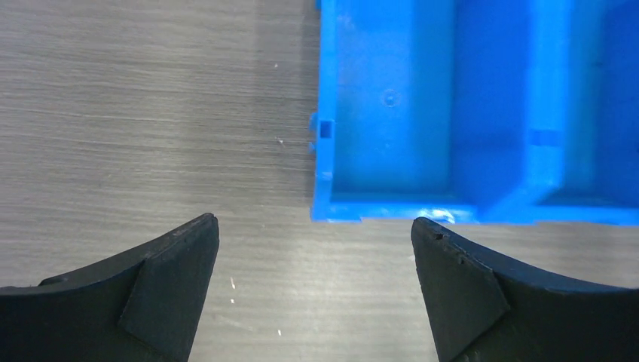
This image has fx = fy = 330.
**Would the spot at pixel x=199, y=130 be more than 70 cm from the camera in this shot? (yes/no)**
No.

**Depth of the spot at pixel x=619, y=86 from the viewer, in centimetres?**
Around 31.2 cm.

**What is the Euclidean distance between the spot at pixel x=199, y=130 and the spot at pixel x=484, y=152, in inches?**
Around 10.0 in.

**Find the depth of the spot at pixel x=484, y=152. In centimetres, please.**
Around 26.8 cm.

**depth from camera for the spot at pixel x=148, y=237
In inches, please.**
Around 12.1 in.

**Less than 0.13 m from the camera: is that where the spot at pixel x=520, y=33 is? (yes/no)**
No.

